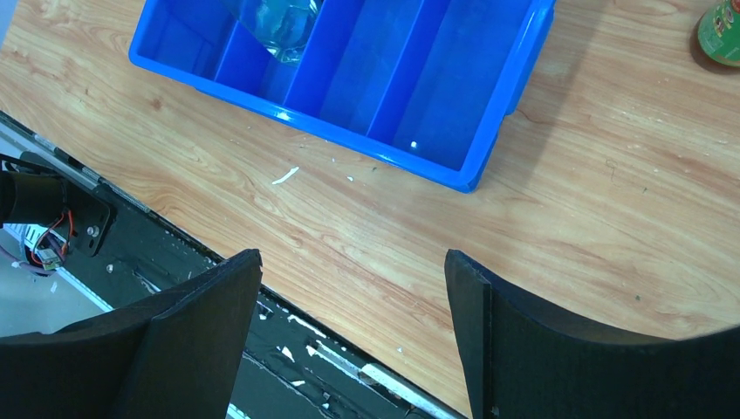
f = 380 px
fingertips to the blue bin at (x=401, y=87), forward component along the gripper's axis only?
Approximately 0.20 m.
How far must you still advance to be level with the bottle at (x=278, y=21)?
Around 0.26 m forward.
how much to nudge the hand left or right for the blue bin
Best guess: 0.03 m to the right.
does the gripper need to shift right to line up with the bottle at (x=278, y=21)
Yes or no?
no
